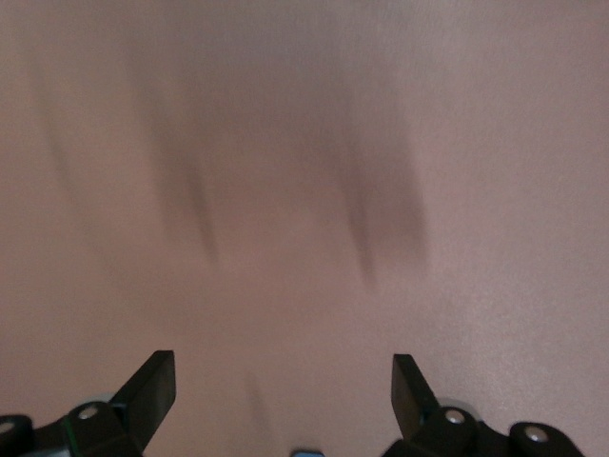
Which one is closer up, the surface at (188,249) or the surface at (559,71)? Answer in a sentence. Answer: I'd say the surface at (559,71).
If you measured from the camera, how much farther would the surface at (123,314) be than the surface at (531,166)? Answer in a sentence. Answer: I'd say 0.072m.
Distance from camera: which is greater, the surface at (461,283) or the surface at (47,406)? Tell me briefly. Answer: The surface at (47,406), I'd say.
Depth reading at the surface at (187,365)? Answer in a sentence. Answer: I'd say 0.252m.
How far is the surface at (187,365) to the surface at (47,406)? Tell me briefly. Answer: About 0.136m apart.
